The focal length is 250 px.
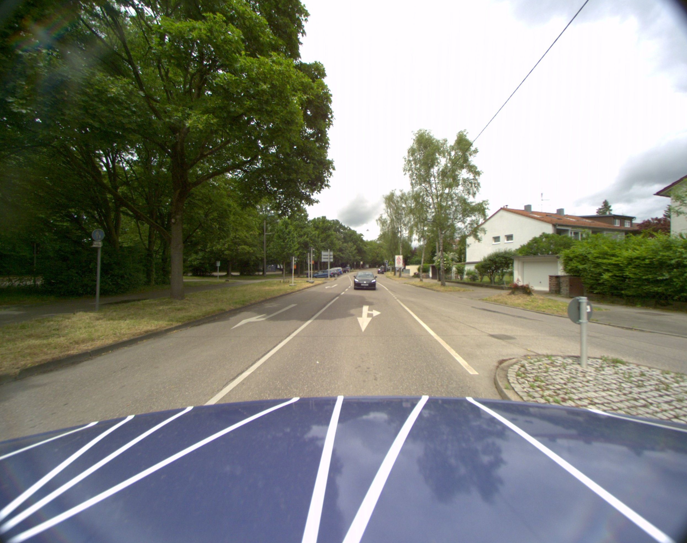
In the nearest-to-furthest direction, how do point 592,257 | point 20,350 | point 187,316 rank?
point 20,350
point 187,316
point 592,257

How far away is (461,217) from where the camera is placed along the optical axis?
72.5 ft

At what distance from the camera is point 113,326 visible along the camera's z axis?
271 inches

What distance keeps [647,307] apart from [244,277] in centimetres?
3820

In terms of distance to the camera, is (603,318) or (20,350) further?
(603,318)

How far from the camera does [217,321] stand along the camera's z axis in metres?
8.66

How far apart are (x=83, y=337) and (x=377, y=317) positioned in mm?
7871

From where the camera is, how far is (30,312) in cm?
900

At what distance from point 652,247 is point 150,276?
26943 millimetres

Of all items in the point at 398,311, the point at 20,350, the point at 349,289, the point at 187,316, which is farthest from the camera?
the point at 349,289

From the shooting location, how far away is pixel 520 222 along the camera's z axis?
32660 millimetres

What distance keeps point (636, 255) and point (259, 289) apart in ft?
66.2

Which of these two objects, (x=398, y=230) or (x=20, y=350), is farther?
(x=398, y=230)

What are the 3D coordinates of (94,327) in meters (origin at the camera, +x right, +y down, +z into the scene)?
(-6.80, 1.52, 6.76)

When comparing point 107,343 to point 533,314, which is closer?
point 107,343

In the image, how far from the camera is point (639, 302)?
1067 cm

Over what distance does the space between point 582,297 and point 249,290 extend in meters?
19.7

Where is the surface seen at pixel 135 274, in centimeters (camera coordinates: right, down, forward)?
(-1255, 17, 1501)

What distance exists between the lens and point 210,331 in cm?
734

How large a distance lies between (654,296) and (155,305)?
21.4m

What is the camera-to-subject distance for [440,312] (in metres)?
10.2

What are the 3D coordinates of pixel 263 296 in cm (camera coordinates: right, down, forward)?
(-444, 140, 1394)

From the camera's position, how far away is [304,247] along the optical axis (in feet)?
126
